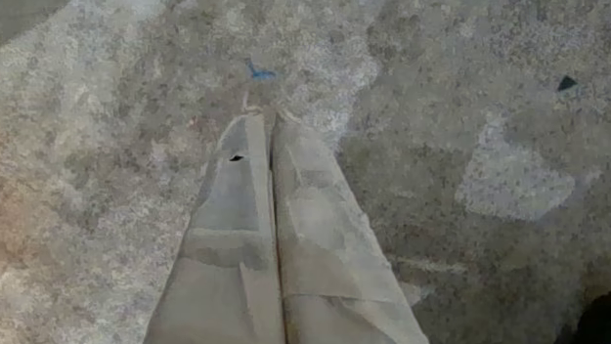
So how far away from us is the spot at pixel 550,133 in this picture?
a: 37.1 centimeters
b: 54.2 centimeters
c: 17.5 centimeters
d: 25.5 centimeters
b: 54.2 centimeters
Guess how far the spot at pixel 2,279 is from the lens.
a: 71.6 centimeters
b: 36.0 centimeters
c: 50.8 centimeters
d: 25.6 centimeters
c: 50.8 centimeters
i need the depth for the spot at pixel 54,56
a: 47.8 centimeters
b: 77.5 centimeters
a: 47.8 centimeters
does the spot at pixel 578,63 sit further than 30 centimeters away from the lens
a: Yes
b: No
a: Yes
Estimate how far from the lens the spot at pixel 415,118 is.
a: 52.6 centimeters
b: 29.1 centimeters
a: 52.6 centimeters
